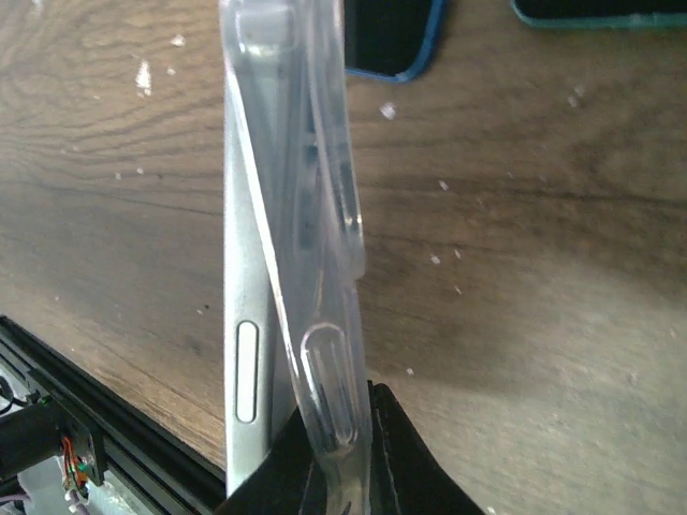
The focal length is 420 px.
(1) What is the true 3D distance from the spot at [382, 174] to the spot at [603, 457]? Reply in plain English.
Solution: Estimated: 12.2 cm.
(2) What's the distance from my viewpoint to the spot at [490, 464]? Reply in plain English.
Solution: Roughly 15.8 cm from the viewpoint.
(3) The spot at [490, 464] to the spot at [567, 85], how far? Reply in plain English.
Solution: approx 13.4 cm
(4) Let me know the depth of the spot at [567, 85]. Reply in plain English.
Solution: Somewhere near 11.9 cm.
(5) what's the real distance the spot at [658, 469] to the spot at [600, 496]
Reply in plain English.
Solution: About 2.1 cm, straight-line.
